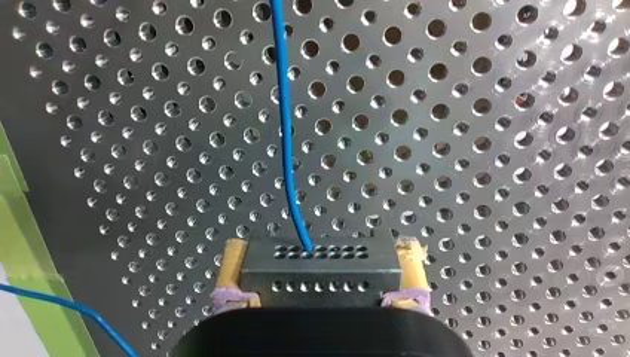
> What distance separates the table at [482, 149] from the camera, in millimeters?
239 millimeters
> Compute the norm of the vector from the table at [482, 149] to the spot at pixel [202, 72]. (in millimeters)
155 millimeters
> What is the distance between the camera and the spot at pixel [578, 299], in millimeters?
269 millimeters
